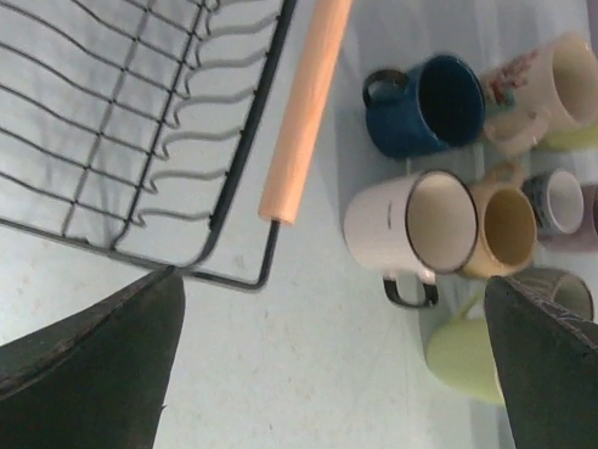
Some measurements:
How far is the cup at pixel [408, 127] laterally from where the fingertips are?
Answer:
It's 6.8 centimeters right.
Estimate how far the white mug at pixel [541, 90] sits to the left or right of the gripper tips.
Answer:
From here, 19.6 centimeters right.
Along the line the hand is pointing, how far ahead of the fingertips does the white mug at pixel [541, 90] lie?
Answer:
33.4 centimeters or so.
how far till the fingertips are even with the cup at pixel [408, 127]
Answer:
Approx. 29.7 centimeters.
